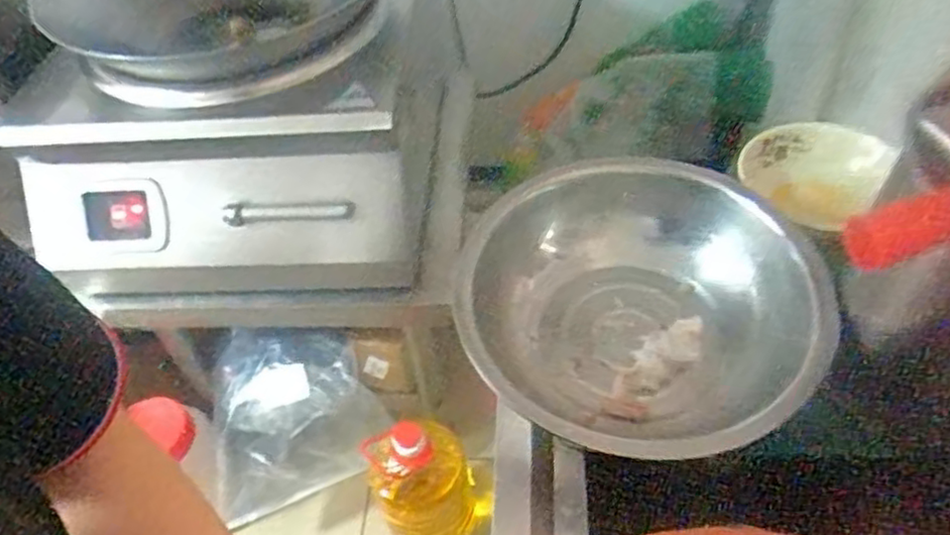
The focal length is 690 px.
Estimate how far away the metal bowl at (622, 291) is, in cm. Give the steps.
Edge pixels: (452, 308), (839, 308)
Physical size ≈ 30.2 cm
Apparent size = 839 - 452 = 387 px
Distance from the camera = focal length * physical size / apparent size = 690 * 30.2 / 387 = 53.8 cm
